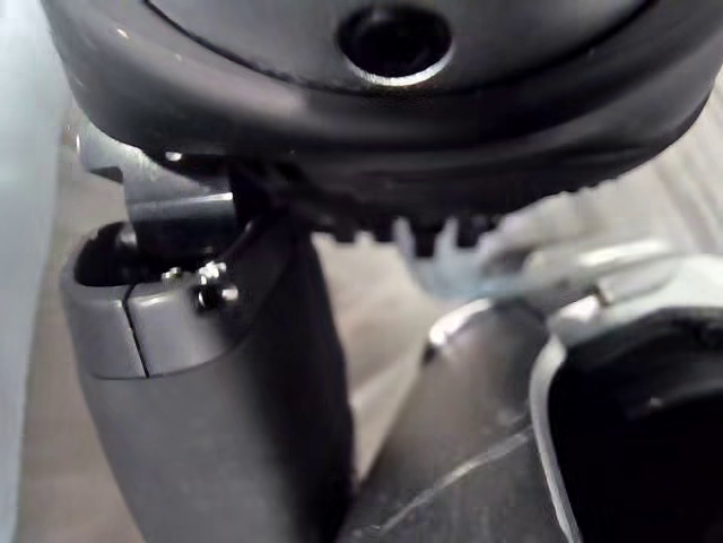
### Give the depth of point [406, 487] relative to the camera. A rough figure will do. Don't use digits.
eleven centimetres

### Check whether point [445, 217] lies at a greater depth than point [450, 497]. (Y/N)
N

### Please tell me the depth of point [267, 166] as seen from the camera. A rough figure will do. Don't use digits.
six centimetres

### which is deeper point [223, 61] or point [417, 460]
point [417, 460]

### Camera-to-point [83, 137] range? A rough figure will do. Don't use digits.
five centimetres

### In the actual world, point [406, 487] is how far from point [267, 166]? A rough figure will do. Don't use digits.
eleven centimetres

